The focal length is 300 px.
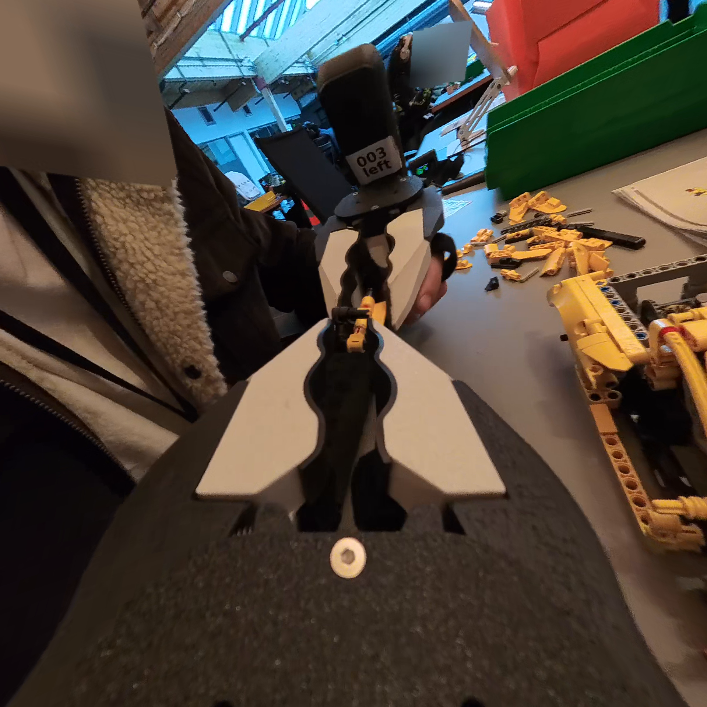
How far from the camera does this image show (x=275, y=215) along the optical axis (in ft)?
13.716

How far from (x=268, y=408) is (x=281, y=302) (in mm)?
387

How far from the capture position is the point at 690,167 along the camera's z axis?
0.316 metres

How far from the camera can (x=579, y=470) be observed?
0.164 metres

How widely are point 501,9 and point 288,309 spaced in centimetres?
96.8

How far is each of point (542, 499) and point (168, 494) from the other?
0.259 feet

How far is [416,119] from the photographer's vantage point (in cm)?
250.3

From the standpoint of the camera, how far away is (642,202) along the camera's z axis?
1.002 feet

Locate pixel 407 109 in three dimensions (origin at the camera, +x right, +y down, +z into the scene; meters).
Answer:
(0.452, -2.032, 2.470)

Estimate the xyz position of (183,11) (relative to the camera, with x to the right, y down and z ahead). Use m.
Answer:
(-2.110, -4.249, 3.682)

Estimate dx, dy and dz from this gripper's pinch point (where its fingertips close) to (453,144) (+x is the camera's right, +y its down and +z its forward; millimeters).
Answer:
(335, -687, 844)

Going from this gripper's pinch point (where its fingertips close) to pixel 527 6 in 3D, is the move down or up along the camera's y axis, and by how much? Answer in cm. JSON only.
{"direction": "up", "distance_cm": 78.1}

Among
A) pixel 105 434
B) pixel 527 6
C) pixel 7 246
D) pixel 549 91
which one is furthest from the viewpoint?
pixel 527 6

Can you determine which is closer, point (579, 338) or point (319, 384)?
point (319, 384)

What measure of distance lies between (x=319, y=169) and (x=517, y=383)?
128.8 cm

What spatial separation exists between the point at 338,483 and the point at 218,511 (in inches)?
6.66

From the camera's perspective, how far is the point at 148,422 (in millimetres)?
231

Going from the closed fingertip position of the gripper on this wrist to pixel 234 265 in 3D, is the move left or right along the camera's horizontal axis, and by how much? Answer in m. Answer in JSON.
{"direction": "left", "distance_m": 0.128}

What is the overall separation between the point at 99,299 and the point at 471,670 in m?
0.263

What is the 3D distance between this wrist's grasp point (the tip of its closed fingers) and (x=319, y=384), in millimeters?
57

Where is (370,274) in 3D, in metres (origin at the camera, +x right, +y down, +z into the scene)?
(0.013, -0.062, 0.233)

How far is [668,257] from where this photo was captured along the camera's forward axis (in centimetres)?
24.6

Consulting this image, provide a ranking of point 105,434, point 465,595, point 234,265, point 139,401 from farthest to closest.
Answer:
1. point 234,265
2. point 139,401
3. point 105,434
4. point 465,595

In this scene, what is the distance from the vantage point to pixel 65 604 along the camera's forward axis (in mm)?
166

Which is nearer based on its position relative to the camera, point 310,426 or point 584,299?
point 310,426

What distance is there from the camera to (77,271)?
19.5 centimetres

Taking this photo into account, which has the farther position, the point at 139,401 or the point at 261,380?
the point at 139,401
